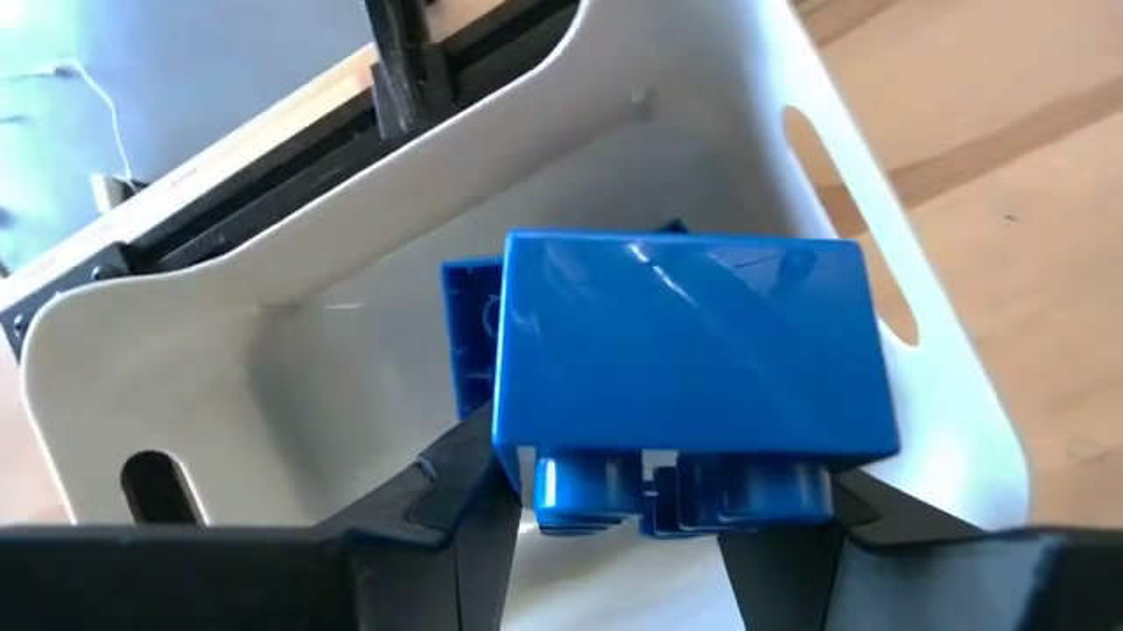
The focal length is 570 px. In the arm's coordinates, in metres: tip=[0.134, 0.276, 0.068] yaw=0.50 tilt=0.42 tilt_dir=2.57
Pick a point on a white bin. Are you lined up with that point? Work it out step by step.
White bin: at (316, 379)
Spot straight below the gripper: (618, 419)
Offset right in the image: about -0.123 m
Offset up in the image: about 0.000 m
Image right, in the arm's axes = (cos(yaw), sin(yaw)) = (cos(0.50), sin(0.50)) = (0.878, 0.479)
Image up, in the arm's axes = (-sin(yaw), cos(yaw)) = (-0.479, 0.878)
Move = offset right * image right + offset up * image up = -0.123 * (0.878, 0.479) + 0.000 * (-0.479, 0.878) = (-0.108, -0.059) m
Goal = tip + move = (0.134, 0.276) + (-0.108, -0.059) = (0.026, 0.217) m
Distance to move = sqrt((-0.108)^2 + (-0.059)^2) = 0.123 m
Lined up (within 0.02 m)? 0.123 >= 0.02, so no
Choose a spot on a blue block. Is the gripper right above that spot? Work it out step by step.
Blue block: at (683, 379)
Spot straight below the gripper: (618, 419)
Offset right in the image: about 0.013 m
Offset up in the image: about 0.013 m
Image right, in the arm's axes = (cos(yaw), sin(yaw)) = (cos(0.50), sin(0.50)) = (0.878, 0.479)
Image up, in the arm's axes = (-sin(yaw), cos(yaw)) = (-0.479, 0.878)
Move = offset right * image right + offset up * image up = 0.013 * (0.878, 0.479) + 0.013 * (-0.479, 0.878) = (0.005, 0.018) m
Goal = tip + move = (0.134, 0.276) + (0.005, 0.018) = (0.139, 0.294) m
Distance to move = sqrt(0.005^2 + 0.018^2) = 0.019 m
Lined up (within 0.02 m)? 0.019 < 0.02, so yes
